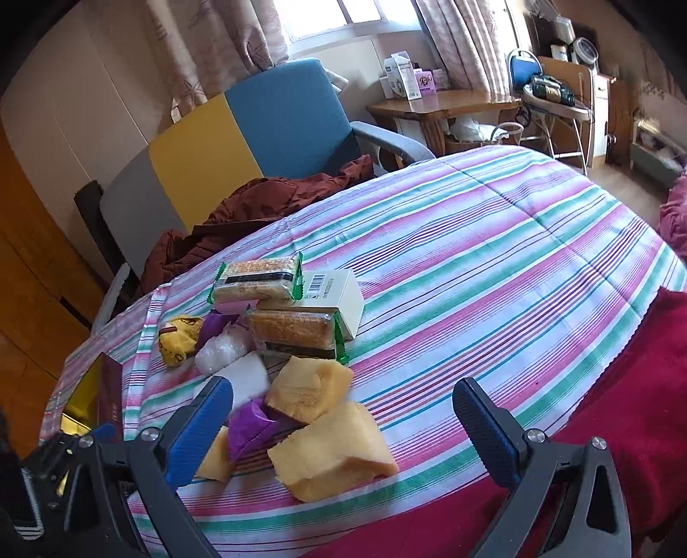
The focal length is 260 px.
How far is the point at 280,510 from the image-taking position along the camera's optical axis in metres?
0.167

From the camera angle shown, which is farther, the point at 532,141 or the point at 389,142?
the point at 532,141

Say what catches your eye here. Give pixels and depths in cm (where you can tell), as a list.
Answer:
- yellow sponge (329,450): 15.2 cm
- wooden table (447,105): 69.6 cm
- white box (333,294): 24.4 cm
- red blanket (601,429)

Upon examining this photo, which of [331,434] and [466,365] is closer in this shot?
[331,434]

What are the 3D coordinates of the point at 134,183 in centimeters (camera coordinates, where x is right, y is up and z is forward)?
(-86.4, 48.8, 75.7)

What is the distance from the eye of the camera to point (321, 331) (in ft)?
0.769

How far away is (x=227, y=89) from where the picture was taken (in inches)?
27.17

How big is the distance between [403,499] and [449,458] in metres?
0.047

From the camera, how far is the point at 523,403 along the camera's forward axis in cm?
16.4

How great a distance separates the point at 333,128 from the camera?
83.1 centimetres

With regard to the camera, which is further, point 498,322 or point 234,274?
point 234,274

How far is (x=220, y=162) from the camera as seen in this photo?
807mm

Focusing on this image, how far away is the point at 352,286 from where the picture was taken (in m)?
0.259

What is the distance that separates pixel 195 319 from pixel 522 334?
0.400 metres

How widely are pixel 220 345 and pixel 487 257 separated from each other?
0.322 m

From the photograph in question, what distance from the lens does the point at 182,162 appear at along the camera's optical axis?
77.2 centimetres

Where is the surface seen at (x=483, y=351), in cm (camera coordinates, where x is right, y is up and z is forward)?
(12.5, -4.5, 20.9)

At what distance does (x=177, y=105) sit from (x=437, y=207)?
1201mm
